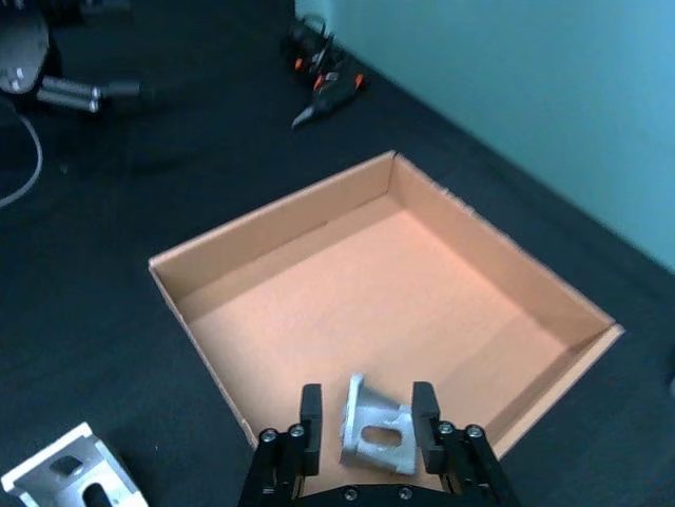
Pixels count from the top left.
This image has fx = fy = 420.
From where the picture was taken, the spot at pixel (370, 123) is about 42.8 cm away.
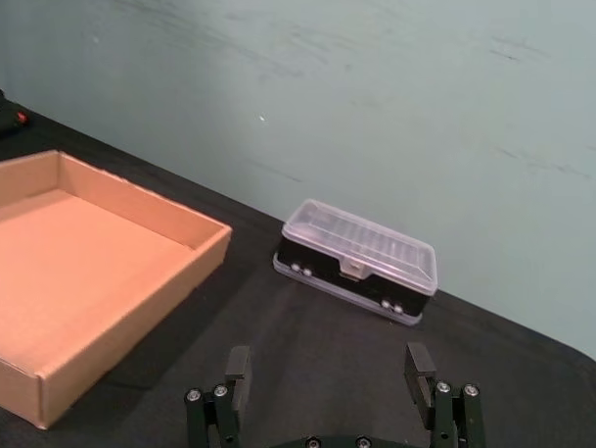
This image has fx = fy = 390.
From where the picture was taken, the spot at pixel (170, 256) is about 35.9 cm away.
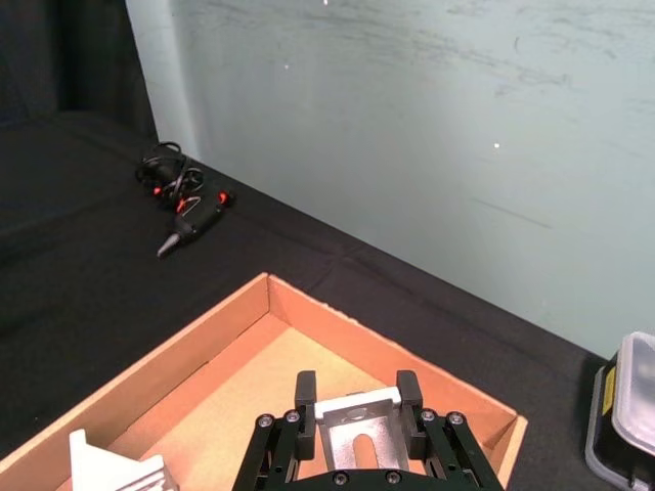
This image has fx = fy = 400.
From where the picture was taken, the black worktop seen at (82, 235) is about 39.4 cm away.
